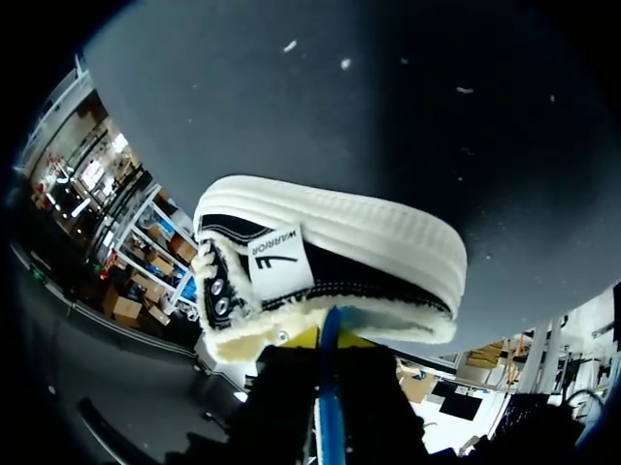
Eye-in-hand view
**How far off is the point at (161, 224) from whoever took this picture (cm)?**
Depth: 194.6 cm.

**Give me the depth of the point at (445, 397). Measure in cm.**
Estimated at 187.6 cm.

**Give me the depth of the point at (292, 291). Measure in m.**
Depth: 0.100 m.

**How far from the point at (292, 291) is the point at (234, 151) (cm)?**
The distance is about 10.3 cm.

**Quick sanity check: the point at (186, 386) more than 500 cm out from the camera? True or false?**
False

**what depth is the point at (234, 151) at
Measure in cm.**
Approximately 12.1 cm.

